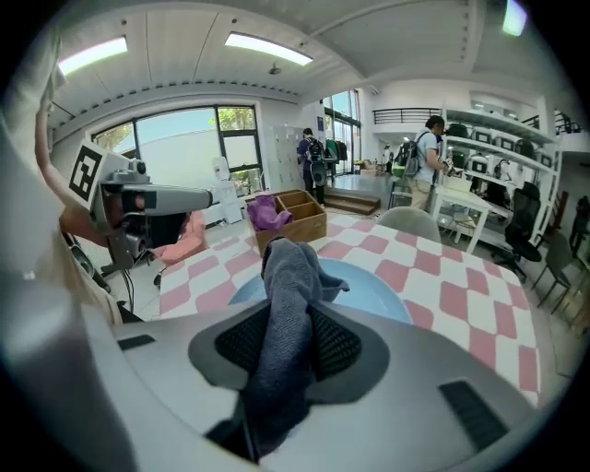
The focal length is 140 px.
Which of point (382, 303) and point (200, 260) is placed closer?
point (382, 303)

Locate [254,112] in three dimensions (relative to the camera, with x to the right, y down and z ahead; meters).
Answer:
(-0.938, -3.016, 2.753)

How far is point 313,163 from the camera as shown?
2637 mm

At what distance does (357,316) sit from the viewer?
2.72 inches

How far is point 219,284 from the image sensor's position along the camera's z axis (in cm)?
26.3

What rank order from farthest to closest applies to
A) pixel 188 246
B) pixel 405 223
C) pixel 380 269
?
pixel 188 246 → pixel 405 223 → pixel 380 269

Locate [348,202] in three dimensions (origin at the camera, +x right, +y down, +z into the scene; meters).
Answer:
(1.241, -0.680, 2.910)

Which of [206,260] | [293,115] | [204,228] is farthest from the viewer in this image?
[293,115]

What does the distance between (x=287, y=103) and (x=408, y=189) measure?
11.717ft

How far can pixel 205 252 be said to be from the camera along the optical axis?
15.05 inches

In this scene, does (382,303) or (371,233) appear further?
(371,233)

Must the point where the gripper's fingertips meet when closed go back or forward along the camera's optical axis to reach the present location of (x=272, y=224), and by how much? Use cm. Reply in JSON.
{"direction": "forward", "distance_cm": 18.7}

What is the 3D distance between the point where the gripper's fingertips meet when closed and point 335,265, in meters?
0.162

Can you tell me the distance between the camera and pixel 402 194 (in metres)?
2.176

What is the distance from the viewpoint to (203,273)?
296 mm

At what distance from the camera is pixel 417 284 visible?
201 millimetres

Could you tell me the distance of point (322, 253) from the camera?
12.94 inches

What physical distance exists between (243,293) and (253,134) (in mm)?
3878

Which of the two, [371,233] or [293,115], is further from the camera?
[293,115]

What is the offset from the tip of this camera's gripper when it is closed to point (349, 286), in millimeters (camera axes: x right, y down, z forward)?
(104, 38, 113)

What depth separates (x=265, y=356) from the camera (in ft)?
0.237

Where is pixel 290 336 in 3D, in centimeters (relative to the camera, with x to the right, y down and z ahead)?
(-0.1, 6.6, 7.6)

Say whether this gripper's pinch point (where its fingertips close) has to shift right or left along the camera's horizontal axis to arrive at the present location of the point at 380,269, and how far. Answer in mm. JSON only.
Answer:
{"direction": "right", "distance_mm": 187}

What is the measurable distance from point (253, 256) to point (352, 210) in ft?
8.876

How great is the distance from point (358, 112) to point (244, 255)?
26.406 feet

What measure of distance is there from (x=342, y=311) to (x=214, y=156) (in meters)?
3.610

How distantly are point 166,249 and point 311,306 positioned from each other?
1.698 metres
